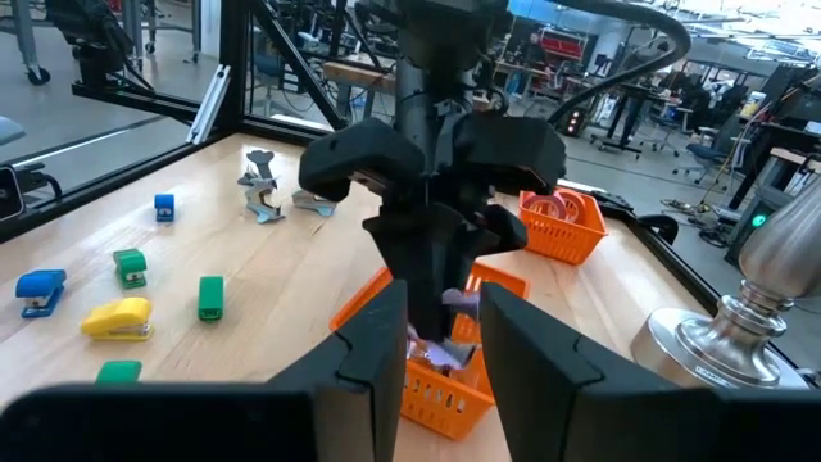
The basket located at (445,404) lies roughly 164 mm from the fingertips.
